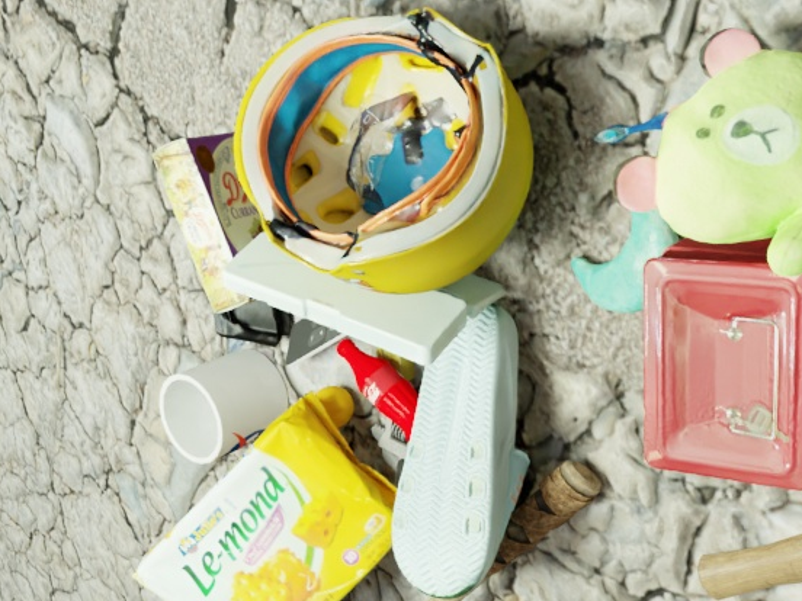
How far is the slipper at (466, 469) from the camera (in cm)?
109.2
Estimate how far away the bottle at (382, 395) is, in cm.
116.1
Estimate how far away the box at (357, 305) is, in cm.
107.4
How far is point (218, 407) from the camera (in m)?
1.278
